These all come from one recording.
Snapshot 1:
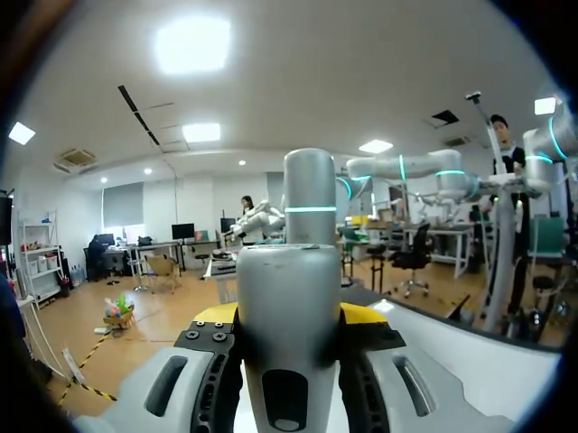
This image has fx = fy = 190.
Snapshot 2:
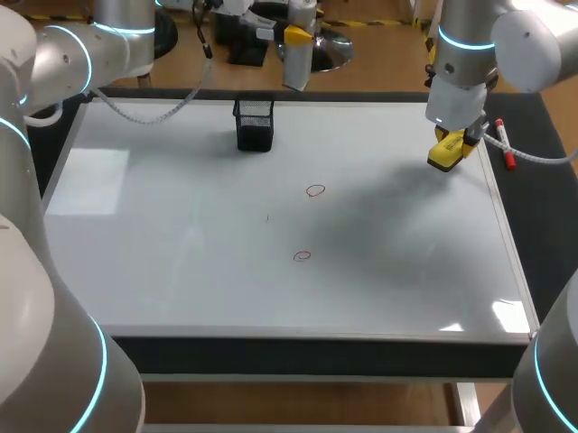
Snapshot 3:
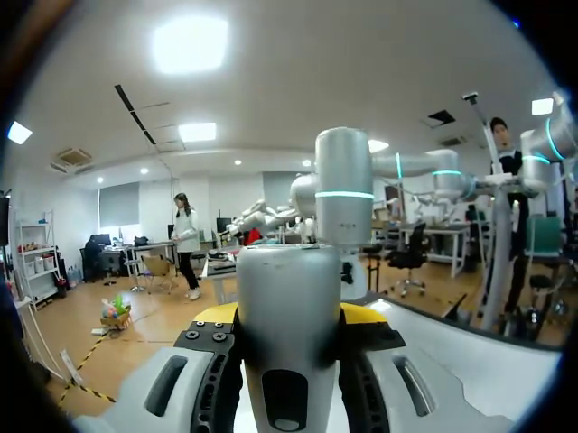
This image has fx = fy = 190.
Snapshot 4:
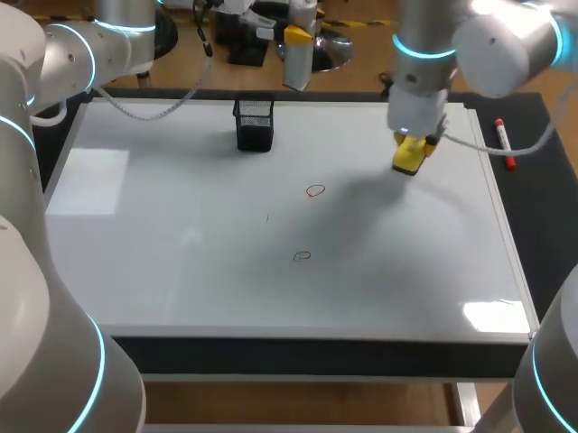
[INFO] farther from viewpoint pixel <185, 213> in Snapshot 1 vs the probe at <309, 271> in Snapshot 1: pixel <185, 213> in Snapshot 1
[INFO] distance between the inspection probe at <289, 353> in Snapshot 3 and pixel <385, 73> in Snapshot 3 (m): 2.46
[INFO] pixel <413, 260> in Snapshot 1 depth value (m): 2.02
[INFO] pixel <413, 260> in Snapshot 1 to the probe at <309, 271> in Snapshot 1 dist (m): 2.49
